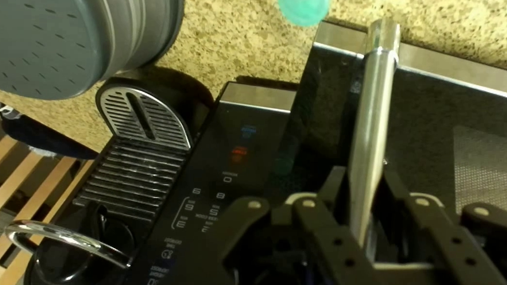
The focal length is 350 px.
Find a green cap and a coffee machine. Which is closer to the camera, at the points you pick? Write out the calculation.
Green cap: pixel (305, 0), depth ≈ 15.3 cm
Coffee machine: pixel (130, 173), depth ≈ 36.2 cm
Depths: 15.3 < 36.2
Closer: green cap
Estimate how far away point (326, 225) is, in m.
0.108
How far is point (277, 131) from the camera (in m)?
0.291
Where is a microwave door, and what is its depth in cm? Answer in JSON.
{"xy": [420, 96], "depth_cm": 21.4}
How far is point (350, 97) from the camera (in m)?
0.209
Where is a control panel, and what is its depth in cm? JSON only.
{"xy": [226, 173], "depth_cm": 26.6}
